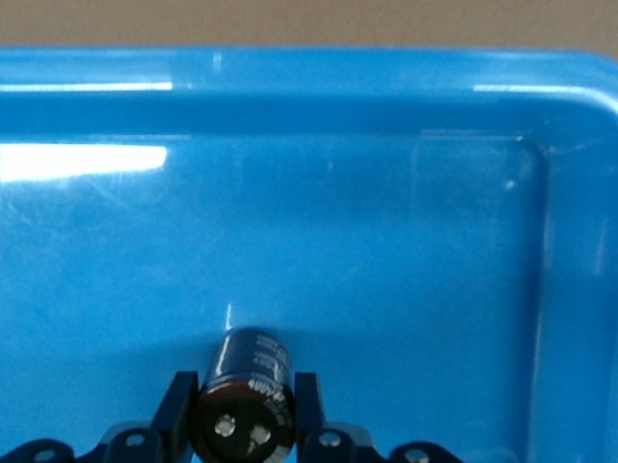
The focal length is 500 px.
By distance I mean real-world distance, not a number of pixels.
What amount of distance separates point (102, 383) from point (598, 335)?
0.580 ft

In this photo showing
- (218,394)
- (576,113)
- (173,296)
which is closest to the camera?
(218,394)

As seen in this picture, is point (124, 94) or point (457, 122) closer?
point (124, 94)

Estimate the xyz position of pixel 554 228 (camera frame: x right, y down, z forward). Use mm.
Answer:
(88, -1, 186)

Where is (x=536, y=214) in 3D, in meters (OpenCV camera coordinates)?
(0.083, -0.006, 0.189)

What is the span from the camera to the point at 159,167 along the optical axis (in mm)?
174

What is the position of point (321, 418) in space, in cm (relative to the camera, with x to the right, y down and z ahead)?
(0.3, 5.0, 13.3)

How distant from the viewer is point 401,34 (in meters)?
0.18

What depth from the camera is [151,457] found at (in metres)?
0.11

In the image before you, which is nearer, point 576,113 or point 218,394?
point 218,394

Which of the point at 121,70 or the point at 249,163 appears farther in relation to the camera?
the point at 249,163

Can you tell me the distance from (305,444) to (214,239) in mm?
84

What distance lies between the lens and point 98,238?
175 mm

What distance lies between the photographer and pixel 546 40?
181 millimetres

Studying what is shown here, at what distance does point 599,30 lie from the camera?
0.599 ft

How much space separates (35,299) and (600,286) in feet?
0.65

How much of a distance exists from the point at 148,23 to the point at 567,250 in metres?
0.17

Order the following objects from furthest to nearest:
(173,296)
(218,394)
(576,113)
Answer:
(173,296), (576,113), (218,394)

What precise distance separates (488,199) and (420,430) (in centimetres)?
9.2

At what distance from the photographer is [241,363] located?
153mm

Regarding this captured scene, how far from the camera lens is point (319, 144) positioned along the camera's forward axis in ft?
0.58

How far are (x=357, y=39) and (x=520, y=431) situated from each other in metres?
0.16

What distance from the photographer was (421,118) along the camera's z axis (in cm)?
16.7
